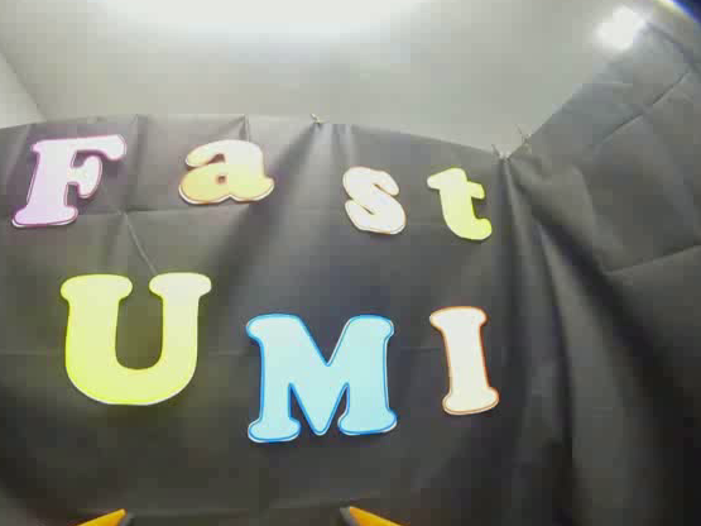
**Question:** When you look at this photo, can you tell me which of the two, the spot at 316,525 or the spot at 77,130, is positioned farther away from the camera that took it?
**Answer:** The spot at 77,130.

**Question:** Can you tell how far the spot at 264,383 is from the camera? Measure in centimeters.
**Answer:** About 73.5 cm.

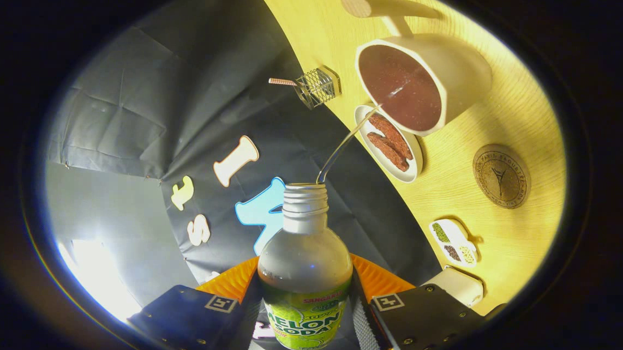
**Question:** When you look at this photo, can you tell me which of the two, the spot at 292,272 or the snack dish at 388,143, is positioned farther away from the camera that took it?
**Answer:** The snack dish at 388,143.

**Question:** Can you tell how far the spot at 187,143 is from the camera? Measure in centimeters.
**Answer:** About 85.9 cm.

